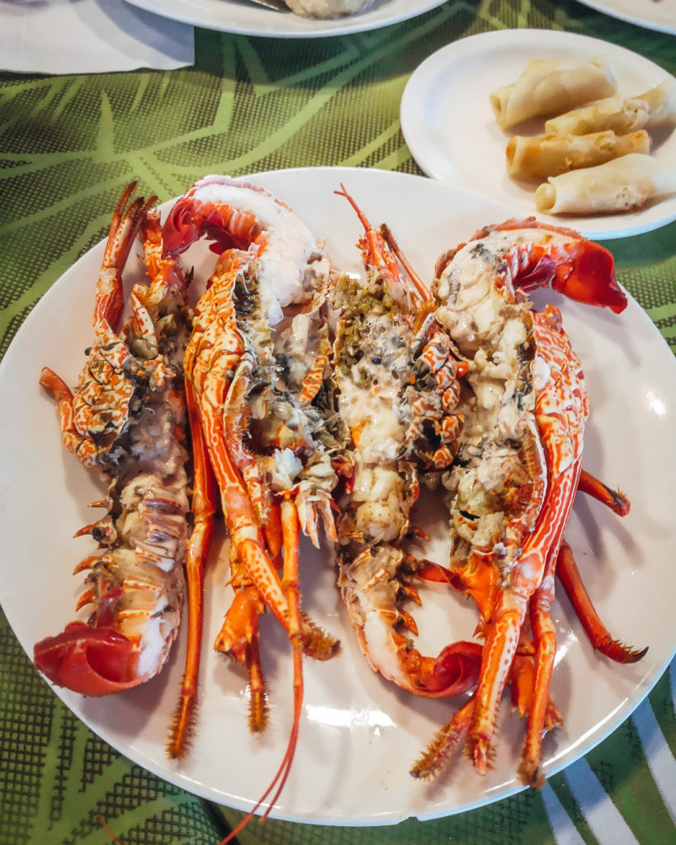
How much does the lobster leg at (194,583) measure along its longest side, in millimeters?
A ruler laid along the lobster leg at (194,583) would read about 151 millimeters.

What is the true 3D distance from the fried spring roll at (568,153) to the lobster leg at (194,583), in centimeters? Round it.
distance from the fried spring roll at (568,153) to the lobster leg at (194,583) is roughly 32 centimeters

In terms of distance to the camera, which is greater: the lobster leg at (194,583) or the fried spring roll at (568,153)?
Measured from the camera, the farther of the lobster leg at (194,583) and the fried spring roll at (568,153) is the fried spring roll.

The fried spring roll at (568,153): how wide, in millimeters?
The width across the fried spring roll at (568,153) works out to 19 millimeters.

